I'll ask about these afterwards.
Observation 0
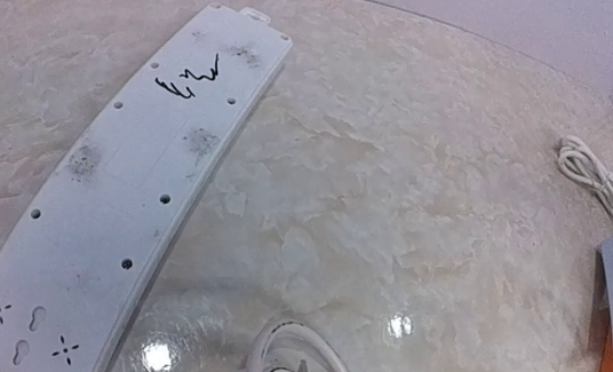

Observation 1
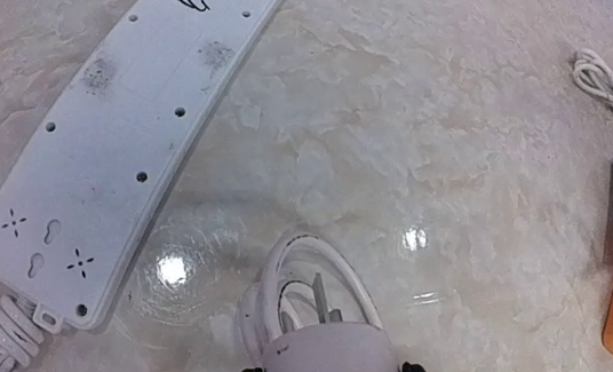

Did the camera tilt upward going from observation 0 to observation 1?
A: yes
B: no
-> B
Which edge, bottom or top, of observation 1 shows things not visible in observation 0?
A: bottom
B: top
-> A
